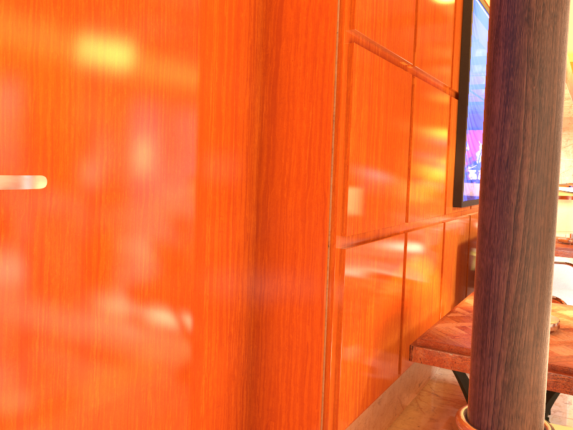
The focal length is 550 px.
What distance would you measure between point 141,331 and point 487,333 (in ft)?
5.39

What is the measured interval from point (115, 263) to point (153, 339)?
1.05 feet

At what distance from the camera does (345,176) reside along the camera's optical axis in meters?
2.16

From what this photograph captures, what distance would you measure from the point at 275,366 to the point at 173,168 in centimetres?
95

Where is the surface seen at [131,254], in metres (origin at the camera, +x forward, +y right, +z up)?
(1.68, -0.47, -0.12)

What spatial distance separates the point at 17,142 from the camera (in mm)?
1323

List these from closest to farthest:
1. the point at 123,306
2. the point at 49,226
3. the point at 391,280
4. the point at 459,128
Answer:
the point at 49,226 < the point at 123,306 < the point at 391,280 < the point at 459,128

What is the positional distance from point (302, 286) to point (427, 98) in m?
1.43

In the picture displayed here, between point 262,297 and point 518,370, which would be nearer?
point 518,370

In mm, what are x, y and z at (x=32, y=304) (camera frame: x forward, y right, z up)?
(1397, -642, -227)

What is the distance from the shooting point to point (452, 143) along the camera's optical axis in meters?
3.60

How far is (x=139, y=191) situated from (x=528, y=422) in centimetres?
158

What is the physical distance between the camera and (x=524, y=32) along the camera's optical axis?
0.21 m

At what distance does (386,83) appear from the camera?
2445 millimetres

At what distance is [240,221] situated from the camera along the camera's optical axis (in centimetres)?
219

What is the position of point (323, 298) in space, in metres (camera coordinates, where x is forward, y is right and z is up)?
(2.15, 0.14, -0.32)

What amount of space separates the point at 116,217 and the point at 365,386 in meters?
1.43

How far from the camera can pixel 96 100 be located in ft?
4.98

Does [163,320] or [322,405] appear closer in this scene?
[163,320]

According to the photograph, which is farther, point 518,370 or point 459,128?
point 459,128

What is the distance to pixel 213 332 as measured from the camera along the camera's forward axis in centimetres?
208

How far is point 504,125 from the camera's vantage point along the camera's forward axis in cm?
22

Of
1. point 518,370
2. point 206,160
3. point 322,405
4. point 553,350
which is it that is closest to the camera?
point 518,370
